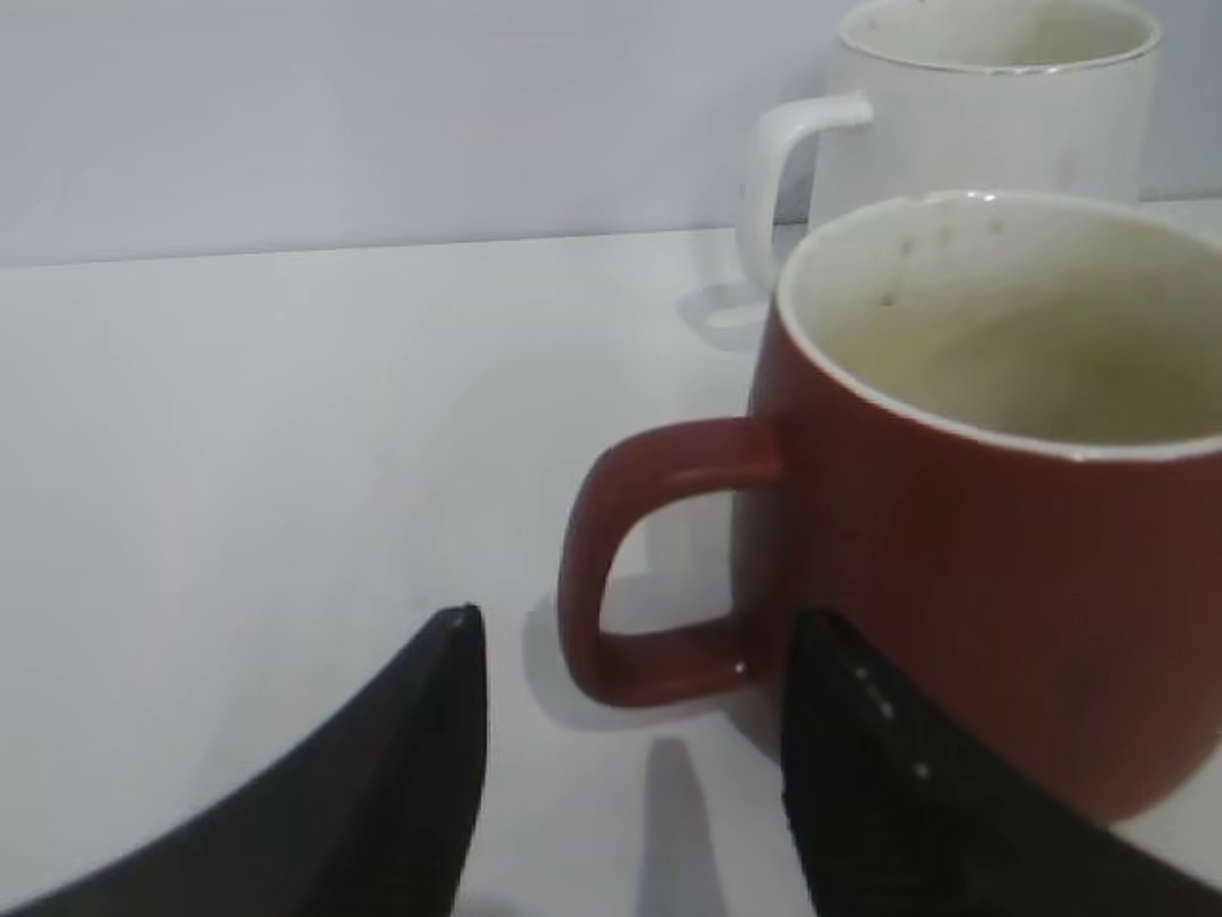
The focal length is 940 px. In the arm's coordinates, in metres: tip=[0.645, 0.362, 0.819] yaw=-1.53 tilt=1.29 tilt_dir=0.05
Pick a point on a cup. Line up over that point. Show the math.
Cup: pixel (951, 94)
Spot straight below the gripper: (633, 903)
Gap right in the picture ≈ 0.076 m
Gap up in the picture ≈ 0.154 m
Picture right, in the arm's axes = (cos(yaw), sin(yaw)) = (cos(-1.53), sin(-1.53)) = (0.041, -0.999)
Picture up, in the arm's axes = (-sin(yaw), cos(yaw)) = (0.999, 0.041)
Move = gap right · picture right + gap up · picture up = 0.076 · (0.041, -0.999) + 0.154 · (0.999, 0.041) = (0.157, -0.070) m
Goal = tip + move = (0.645, 0.362) + (0.157, -0.070) = (0.802, 0.292) m
Length of the move = √(0.157² + (-0.070)²) = 0.172 m
Already lined up (within 0.02 m)? 0.172 ≥ 0.02, so no
